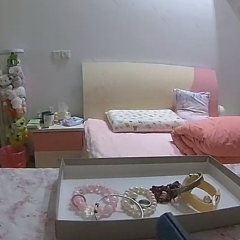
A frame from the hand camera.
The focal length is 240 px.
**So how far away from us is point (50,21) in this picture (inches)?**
Roughly 83.5 in.

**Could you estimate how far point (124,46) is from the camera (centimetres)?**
I'd estimate 231.0 cm.

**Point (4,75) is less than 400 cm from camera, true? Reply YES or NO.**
YES.

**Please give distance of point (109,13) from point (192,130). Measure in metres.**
About 1.472 m.

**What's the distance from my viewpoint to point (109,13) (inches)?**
It's about 87.6 in away.

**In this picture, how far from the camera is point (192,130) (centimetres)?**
The depth is 145.0 cm.

